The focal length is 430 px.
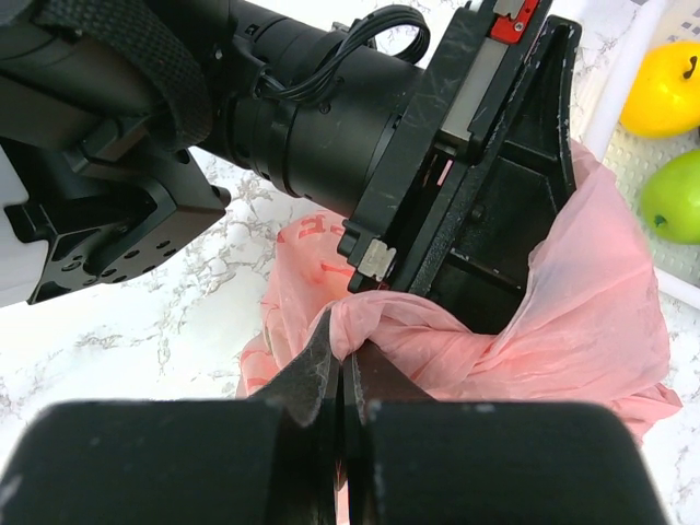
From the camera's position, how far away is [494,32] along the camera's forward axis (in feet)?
0.381

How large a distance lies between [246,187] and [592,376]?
0.335 metres

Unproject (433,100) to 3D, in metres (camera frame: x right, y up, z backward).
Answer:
(0.023, 0.044, -0.115)

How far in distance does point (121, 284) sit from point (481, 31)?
36.7 cm

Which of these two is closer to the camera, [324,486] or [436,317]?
[324,486]

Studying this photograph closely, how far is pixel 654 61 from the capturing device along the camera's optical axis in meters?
0.361

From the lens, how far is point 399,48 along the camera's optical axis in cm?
42.4

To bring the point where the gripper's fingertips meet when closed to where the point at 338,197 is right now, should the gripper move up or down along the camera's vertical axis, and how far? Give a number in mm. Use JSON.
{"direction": "up", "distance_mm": 43}

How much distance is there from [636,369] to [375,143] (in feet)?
0.340

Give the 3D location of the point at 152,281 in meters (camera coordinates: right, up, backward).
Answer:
(-0.176, -0.016, -0.383)

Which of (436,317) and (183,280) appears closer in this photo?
(436,317)

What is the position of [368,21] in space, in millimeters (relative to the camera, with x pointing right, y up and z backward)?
(6, 72, -127)

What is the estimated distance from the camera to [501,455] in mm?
31

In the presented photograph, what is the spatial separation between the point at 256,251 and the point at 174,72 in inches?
11.39

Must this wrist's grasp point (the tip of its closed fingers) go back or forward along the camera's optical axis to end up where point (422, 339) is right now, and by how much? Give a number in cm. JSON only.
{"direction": "back", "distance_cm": 2.7}

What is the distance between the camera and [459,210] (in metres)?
0.123

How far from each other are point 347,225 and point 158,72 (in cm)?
6.0

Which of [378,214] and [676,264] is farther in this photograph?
[676,264]

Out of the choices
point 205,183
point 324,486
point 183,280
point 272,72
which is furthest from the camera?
point 183,280

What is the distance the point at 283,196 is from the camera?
399 millimetres

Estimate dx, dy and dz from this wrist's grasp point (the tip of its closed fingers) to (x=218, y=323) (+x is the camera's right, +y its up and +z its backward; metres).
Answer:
(-0.114, -0.033, -0.233)

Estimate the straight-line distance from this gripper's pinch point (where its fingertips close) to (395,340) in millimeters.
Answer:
32

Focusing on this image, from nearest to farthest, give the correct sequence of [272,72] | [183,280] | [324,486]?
[324,486]
[272,72]
[183,280]

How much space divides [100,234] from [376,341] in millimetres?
108

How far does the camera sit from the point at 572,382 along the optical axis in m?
0.129

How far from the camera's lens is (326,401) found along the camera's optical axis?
76mm

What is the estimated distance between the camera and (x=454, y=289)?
0.444 feet
